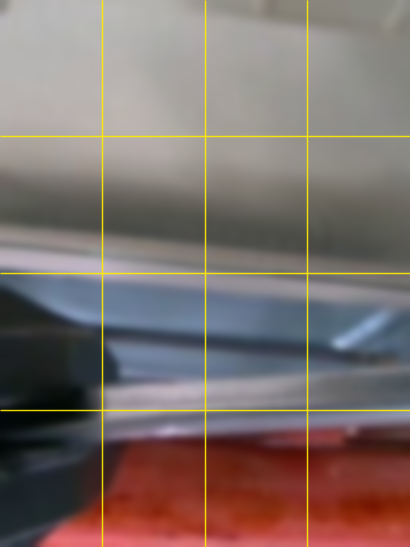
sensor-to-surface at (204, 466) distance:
4 in
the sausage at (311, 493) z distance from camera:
4 in
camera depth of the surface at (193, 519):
4 in
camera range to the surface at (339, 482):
4 in
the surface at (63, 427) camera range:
3 in
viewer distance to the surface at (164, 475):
4 in
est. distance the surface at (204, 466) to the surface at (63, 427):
1 in
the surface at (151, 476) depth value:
4 in
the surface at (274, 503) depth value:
4 in
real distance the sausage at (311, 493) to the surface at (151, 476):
1 in
